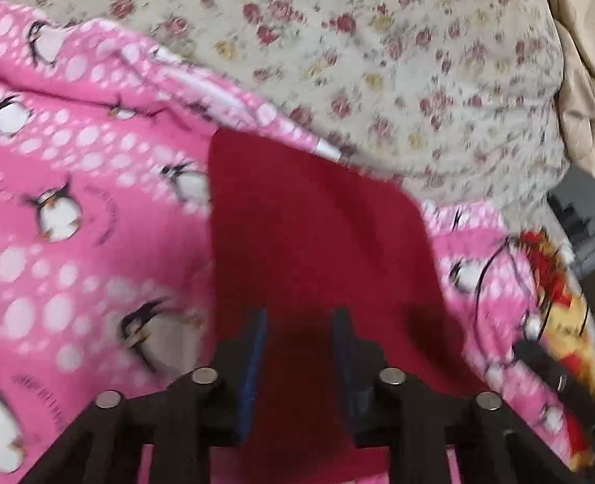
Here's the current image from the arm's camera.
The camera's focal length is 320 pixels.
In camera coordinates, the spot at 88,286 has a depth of 6.1 inches.
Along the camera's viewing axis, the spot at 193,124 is 10.8 inches out.
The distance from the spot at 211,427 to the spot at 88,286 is 5.3 inches.
